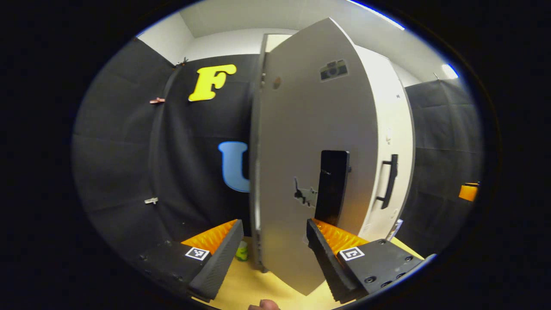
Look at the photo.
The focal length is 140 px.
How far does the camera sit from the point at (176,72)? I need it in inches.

25.8

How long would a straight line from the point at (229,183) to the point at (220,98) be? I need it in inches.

22.9

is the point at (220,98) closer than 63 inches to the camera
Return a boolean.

True

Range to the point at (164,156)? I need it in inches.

25.9

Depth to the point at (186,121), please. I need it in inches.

27.5

